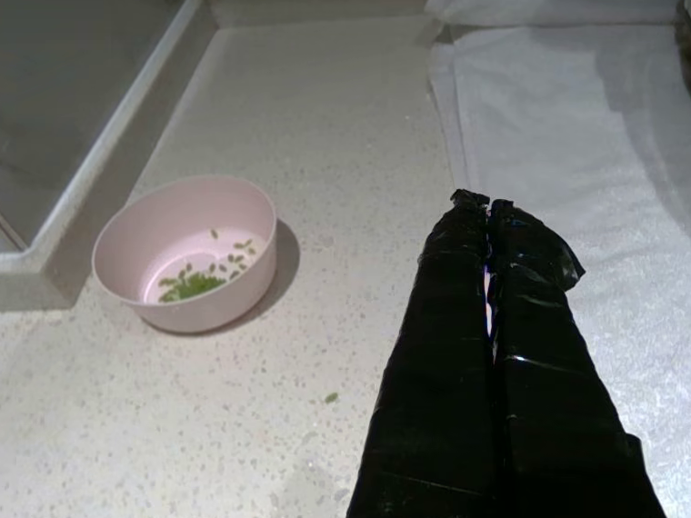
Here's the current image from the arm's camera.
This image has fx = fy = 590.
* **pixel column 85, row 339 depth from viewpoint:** 41.9 cm
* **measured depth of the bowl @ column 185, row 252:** 45.0 cm
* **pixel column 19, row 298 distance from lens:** 43.9 cm
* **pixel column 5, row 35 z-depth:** 41.6 cm
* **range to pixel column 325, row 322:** 38.7 cm
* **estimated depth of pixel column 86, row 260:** 45.7 cm
